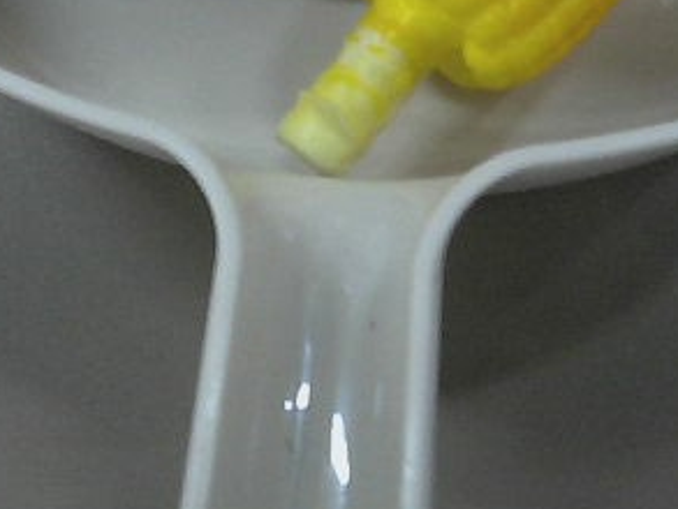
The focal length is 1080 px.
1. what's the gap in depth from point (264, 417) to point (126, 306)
6 centimetres
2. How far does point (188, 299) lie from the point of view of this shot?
21 centimetres
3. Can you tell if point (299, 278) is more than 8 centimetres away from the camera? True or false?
True
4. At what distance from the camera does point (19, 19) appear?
22 centimetres
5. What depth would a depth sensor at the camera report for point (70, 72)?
22 centimetres
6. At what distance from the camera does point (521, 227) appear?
21 centimetres
